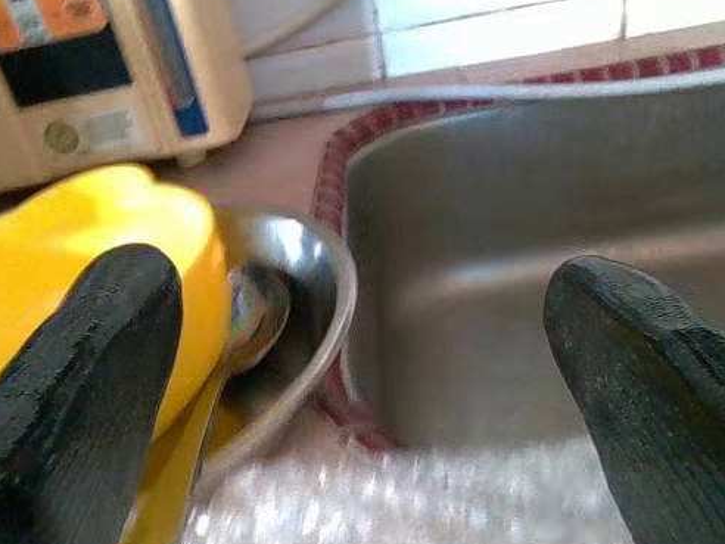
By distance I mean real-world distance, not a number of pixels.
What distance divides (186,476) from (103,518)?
5.6cm

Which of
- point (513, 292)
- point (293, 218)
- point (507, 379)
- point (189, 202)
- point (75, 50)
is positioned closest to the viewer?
point (189, 202)

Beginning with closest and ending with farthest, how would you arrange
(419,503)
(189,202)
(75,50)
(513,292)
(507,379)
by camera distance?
(419,503)
(189,202)
(75,50)
(507,379)
(513,292)

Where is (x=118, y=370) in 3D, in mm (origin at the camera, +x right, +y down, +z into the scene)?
(-31, 13, 74)

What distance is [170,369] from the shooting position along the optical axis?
0.10 meters

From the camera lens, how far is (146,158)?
0.35m

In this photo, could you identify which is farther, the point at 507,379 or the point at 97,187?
the point at 507,379

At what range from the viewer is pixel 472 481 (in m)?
0.12

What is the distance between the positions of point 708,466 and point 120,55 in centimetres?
32.6

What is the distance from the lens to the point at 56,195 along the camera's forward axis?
0.21 meters

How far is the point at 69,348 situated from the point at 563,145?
40.2cm

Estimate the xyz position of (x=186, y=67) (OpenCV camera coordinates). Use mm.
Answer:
(-97, -112, 317)

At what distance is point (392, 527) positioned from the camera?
4.50 inches

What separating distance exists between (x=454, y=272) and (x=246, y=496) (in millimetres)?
347

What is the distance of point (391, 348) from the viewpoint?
0.40 meters

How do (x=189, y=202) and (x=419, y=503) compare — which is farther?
(x=189, y=202)

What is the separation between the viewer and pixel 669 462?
0.07 metres

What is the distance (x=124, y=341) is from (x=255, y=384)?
0.10 metres

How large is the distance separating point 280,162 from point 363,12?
0.17m

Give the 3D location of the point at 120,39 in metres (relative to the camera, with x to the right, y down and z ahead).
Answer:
(-0.129, -0.124, 0.305)

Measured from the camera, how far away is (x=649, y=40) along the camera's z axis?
0.45 metres

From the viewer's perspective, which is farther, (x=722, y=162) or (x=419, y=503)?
(x=722, y=162)

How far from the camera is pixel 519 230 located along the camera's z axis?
0.45 m
